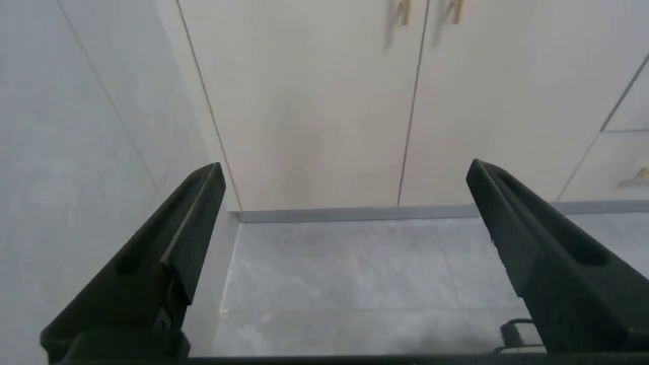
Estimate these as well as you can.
The distance between the lens and the spot at pixel <409, 258> is eighty-four centimetres.
The distance between the camera and the spot at pixel <394, 244> comes out to eighty-seven centimetres.
Of the spot at pixel <426, 39> and the spot at pixel <576, 157>, the more remote from the camera is the spot at pixel <576, 157>.
The spot at pixel <154, 41> is at a depth of fifty-one centimetres.
The spot at pixel <370, 174> is at a depth of seventy-five centimetres.
In camera coordinates, the spot at pixel <354, 257> has a depth of eighty-five centimetres.
The Euclidean distance from the spot at pixel <354, 257> to the spot at pixel <154, 41> measures sixty-three centimetres.
